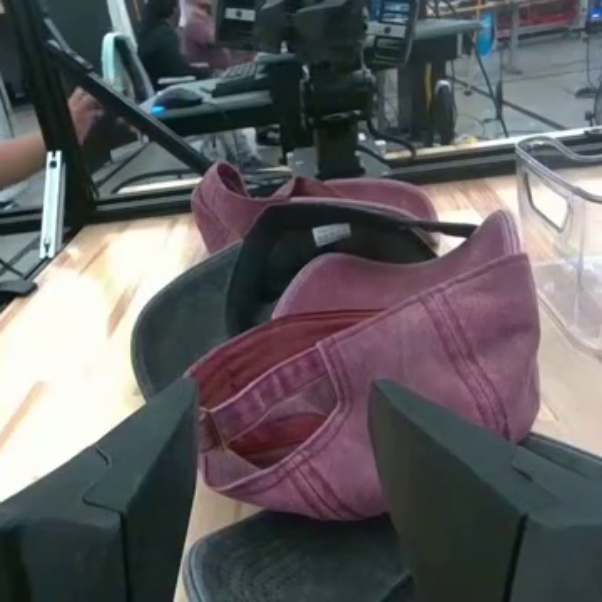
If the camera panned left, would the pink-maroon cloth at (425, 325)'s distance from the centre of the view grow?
yes
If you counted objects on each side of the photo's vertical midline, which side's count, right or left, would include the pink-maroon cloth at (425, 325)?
right
